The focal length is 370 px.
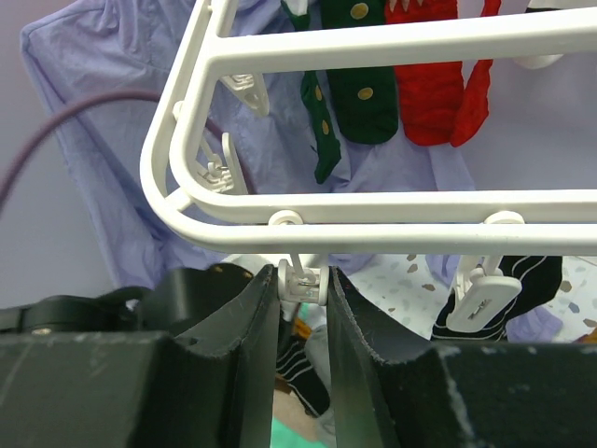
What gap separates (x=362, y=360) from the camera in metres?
0.062

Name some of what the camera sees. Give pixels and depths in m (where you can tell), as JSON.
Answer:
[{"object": "white hanger", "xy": [392, 219]}, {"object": "small dangling clip", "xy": [301, 283], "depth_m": 0.139}]

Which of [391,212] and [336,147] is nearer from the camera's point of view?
[391,212]

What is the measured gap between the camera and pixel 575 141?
0.464m

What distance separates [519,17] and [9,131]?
57.8cm

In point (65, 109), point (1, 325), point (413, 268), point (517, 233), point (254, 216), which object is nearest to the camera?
point (517, 233)

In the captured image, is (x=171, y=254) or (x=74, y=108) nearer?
(x=74, y=108)

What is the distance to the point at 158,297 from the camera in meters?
0.215

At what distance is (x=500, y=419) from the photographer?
0.097 ft

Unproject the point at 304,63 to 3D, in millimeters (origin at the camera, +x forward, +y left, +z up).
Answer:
(162, 1, 74)

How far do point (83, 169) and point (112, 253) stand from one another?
0.437 feet

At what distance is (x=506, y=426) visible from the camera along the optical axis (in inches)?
1.15

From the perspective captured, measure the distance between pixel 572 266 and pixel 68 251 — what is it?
2.581 feet

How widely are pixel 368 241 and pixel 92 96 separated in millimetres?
414

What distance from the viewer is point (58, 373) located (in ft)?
0.105

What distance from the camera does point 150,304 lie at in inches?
8.75

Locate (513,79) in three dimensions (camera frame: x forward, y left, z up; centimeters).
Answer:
(45.1, -25.8, 18.6)

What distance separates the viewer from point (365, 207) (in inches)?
4.54
